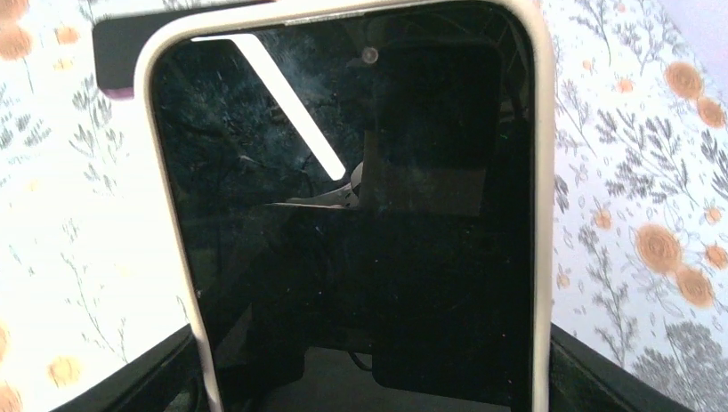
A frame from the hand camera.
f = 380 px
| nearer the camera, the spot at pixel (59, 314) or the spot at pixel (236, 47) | The spot at pixel (236, 47). |
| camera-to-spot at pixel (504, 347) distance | 7.5 cm. |
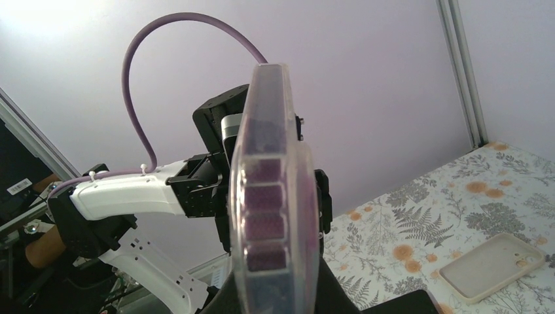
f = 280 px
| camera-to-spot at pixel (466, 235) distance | 55.4 cm. |
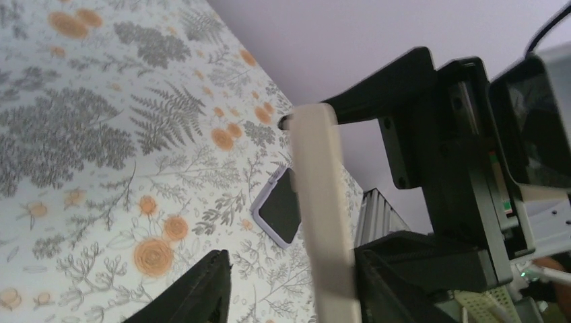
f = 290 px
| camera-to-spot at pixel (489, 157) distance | 13.7 cm. |
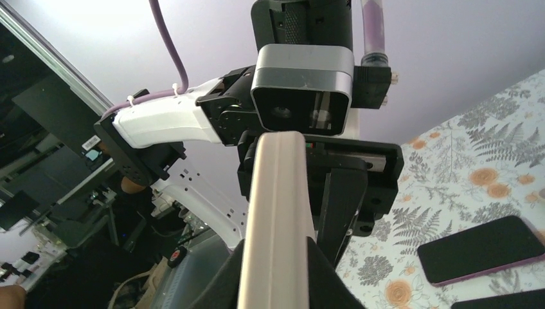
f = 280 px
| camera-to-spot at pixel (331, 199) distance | 14.2 cm. |
